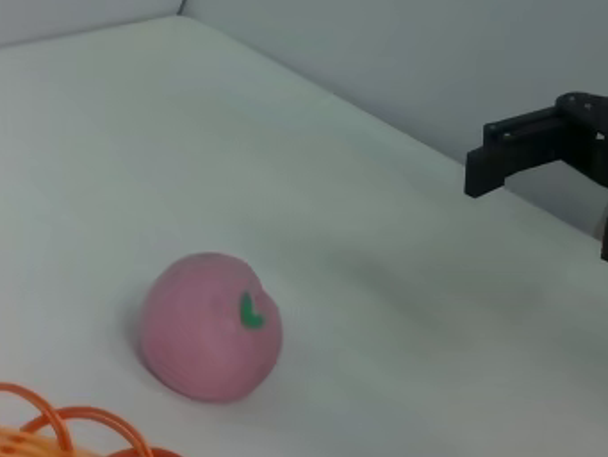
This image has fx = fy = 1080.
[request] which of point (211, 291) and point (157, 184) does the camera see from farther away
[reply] point (157, 184)
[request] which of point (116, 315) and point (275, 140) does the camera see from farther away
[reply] point (275, 140)
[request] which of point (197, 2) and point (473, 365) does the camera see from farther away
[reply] point (197, 2)
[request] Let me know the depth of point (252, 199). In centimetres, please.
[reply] 65.2
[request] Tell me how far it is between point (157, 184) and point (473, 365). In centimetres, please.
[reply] 20.0
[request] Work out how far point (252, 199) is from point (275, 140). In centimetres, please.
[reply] 10.7
